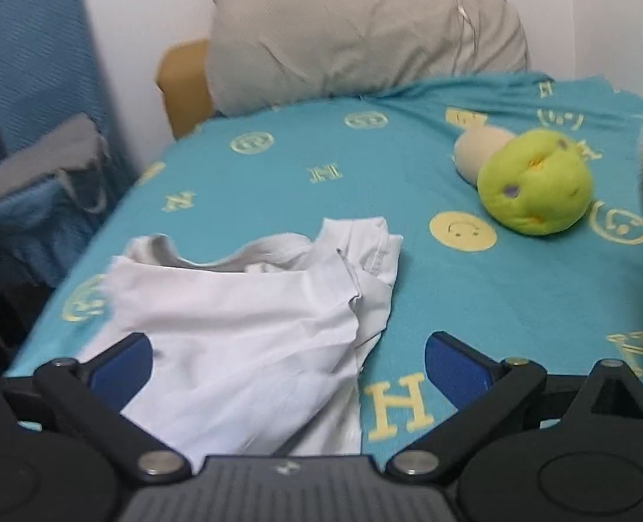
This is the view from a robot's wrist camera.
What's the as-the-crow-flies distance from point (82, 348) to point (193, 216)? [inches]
9.6 in
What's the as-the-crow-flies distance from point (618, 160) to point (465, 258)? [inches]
13.2 in
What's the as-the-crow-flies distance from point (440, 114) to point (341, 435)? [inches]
24.5 in
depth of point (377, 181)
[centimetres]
55.1 cm
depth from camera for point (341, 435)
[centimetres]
25.5 cm
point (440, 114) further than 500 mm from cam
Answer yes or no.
Yes
